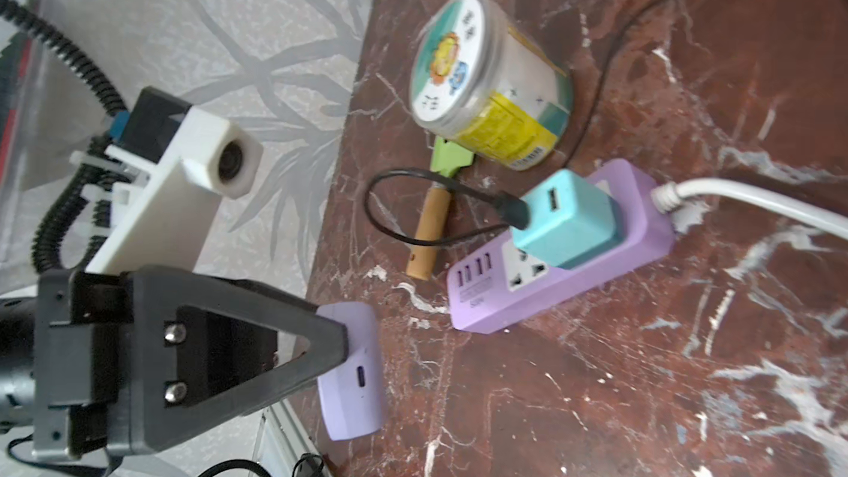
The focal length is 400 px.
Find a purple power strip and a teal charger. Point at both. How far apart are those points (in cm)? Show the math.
Purple power strip: at (502, 286), depth ~ 27.5 cm
Teal charger: at (574, 216), depth ~ 18.5 cm
Offset in the image plane ~ 4.0 cm
Depth offset = 27.5 - 18.5 = 9.0 cm
Total distance = sqrt(offset in the image plane**2 + depth offset**2) = sqrt(4.0**2 + 9.0**2) = 9.8 cm
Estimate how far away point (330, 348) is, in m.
0.165
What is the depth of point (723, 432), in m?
0.193
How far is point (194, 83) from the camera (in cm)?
55.5
